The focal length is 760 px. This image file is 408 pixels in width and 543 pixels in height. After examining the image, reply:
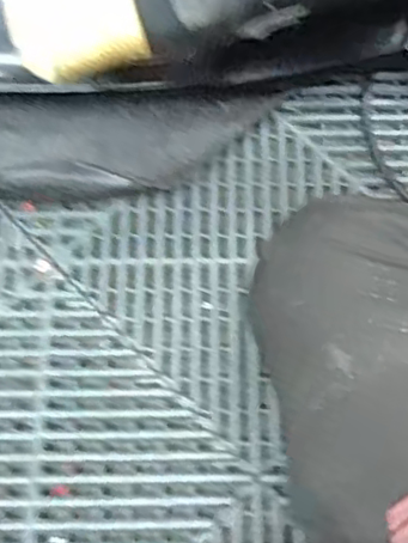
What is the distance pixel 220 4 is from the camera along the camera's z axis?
0.38m

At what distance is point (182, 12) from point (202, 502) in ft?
1.02

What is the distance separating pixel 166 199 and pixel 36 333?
13.1 centimetres

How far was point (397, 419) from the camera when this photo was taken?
39.6 centimetres

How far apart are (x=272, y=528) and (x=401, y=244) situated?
20.5 cm

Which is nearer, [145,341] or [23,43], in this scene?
[23,43]

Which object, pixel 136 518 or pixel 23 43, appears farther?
pixel 136 518

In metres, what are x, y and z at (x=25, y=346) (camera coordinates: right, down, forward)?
(-0.122, 0.049, 0.541)

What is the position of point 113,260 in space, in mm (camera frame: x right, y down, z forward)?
(-65, -10, 551)

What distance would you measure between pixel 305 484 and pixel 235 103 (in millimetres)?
286

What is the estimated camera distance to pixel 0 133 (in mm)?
563

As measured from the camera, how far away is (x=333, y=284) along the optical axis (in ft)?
1.35

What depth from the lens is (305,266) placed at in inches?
16.60

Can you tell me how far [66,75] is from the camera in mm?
412

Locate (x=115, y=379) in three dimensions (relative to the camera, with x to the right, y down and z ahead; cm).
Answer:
(-5.9, 7.0, 53.5)

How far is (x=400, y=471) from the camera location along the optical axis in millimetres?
397

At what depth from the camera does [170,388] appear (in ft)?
1.75

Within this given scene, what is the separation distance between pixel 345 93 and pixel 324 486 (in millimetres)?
304

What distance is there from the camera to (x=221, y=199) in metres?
0.57

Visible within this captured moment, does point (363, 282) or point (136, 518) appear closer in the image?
point (363, 282)

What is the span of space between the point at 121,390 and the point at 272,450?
0.351ft
